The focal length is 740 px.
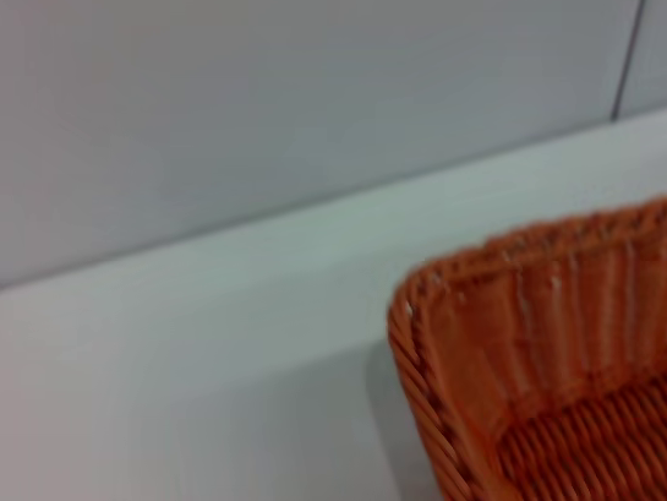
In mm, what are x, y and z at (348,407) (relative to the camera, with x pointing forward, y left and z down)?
(374, -7, 78)

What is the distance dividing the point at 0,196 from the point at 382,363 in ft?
0.72

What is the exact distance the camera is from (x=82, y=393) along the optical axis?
1.287 feet

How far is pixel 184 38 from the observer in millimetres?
367

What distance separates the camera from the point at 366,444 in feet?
1.18

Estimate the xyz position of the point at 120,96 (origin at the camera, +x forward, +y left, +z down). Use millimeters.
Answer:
(379, 108, -79)

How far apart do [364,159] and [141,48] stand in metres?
0.16

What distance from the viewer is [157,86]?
382 millimetres

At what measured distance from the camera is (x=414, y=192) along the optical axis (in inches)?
18.89

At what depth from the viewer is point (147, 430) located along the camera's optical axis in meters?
0.38

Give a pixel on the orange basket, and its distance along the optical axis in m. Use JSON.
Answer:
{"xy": [547, 352], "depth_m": 0.361}

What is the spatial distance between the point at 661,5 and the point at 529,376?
0.25 meters

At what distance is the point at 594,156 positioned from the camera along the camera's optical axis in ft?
1.60

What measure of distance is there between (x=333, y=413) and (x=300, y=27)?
0.647 ft

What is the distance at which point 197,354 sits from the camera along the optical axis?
0.41 metres
